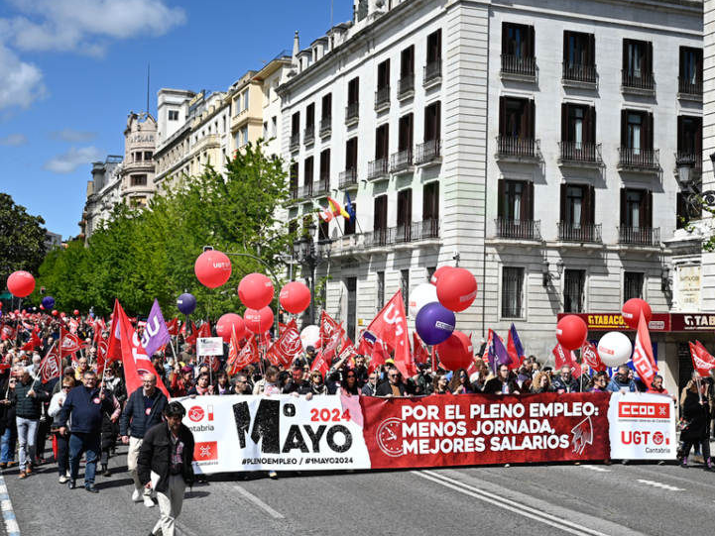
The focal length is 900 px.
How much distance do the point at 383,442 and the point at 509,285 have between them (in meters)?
22.7

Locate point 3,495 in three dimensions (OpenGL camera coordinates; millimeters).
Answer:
(-4945, -3185, -12574)

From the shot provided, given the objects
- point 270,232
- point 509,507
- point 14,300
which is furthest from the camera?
point 14,300

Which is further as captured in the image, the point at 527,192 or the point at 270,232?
the point at 270,232

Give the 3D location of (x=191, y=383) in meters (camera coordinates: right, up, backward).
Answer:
(-2.86, -2.00, -15.57)

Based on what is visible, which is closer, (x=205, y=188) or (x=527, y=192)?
(x=527, y=192)

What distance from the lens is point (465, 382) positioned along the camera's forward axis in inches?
709

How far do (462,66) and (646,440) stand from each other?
22.5m

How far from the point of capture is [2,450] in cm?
1496

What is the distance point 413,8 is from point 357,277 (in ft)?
42.6

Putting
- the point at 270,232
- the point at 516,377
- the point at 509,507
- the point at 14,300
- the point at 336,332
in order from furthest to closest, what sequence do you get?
1. the point at 14,300
2. the point at 270,232
3. the point at 336,332
4. the point at 516,377
5. the point at 509,507

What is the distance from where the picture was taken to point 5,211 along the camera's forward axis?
54290mm

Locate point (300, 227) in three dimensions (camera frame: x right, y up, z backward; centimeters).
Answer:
(-312, 224, -4978)

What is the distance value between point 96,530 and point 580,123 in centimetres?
3154

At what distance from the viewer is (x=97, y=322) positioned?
27189 millimetres

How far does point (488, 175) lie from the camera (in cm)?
3641

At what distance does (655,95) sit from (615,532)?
105 ft

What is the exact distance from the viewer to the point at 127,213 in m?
70.2

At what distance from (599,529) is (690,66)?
33.7 metres

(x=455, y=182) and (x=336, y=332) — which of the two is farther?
(x=455, y=182)

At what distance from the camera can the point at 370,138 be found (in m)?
43.4

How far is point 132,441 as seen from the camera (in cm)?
1311

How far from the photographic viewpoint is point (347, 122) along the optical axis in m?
45.4
